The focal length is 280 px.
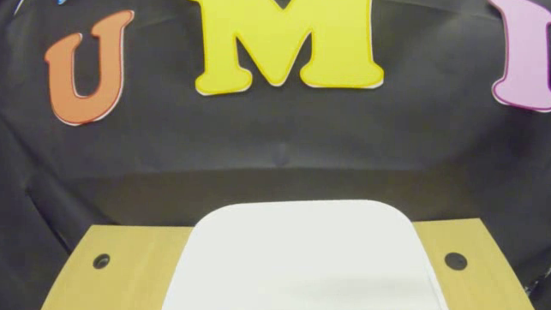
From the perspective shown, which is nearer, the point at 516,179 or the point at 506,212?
the point at 516,179

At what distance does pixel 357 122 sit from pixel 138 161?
47.2 cm

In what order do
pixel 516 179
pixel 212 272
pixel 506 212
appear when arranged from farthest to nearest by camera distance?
pixel 506 212, pixel 516 179, pixel 212 272

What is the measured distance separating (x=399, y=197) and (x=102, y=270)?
73.5 cm

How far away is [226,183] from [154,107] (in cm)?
24.4

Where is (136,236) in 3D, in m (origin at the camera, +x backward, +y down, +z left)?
(-0.639, 0.220, 0.379)

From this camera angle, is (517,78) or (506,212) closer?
(517,78)

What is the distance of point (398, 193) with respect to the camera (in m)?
0.530

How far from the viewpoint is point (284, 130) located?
0.519 meters

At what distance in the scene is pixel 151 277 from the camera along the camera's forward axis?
0.503 meters

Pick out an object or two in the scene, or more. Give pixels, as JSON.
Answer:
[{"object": "white lid", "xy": [301, 282]}]

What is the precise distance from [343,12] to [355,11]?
0.066 ft

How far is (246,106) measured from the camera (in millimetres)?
511

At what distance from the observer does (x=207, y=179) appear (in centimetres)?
58.0

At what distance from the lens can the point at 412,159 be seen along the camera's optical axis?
48.7 centimetres

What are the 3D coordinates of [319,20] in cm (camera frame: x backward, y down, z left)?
(-41.9, -27.0, -6.2)

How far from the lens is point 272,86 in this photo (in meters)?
0.490

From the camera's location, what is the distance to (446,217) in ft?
1.795
